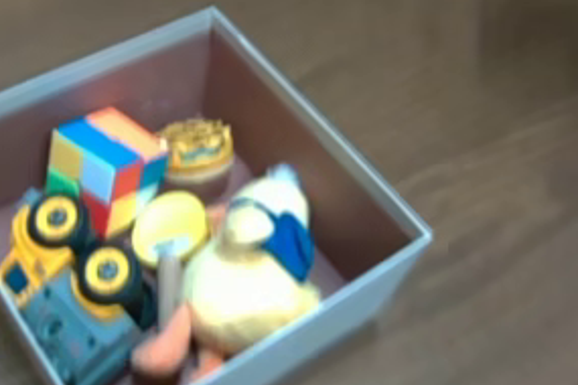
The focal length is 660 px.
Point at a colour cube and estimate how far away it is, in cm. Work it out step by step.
Position in the image: (110, 157)
Opposite edges: (59, 125), (146, 202)
Span in pixels = √((146 − 59)² + (202 − 125)²) = 116 px
True span ≈ 6.7 cm
Depth = focal length × true span / span in pixels = 660 × 6.7 / 116 = 38.1 cm
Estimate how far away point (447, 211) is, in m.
0.441
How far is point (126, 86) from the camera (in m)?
0.399
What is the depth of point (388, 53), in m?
0.511
